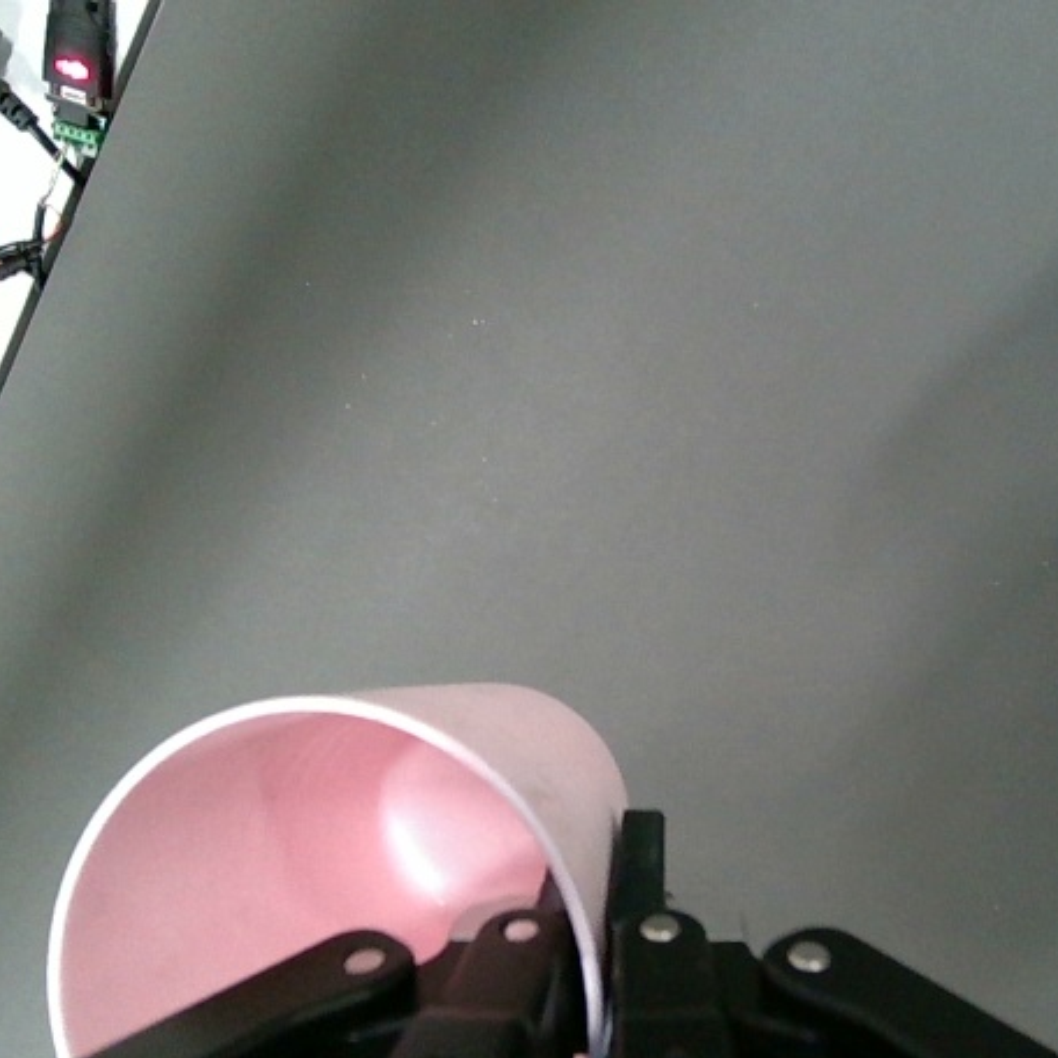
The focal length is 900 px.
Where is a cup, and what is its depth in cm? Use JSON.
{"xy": [300, 859], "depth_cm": 19.3}
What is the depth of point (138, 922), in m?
0.151
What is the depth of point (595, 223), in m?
0.493
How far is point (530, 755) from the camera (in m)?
0.148
